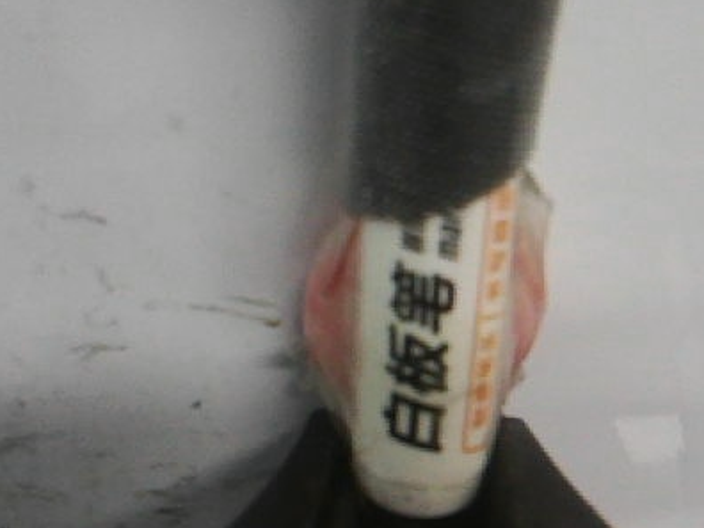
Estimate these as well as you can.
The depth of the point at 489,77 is 8 centimetres.
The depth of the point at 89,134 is 10 centimetres.
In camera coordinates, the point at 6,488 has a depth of 12 centimetres.
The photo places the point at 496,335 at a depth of 9 centimetres.
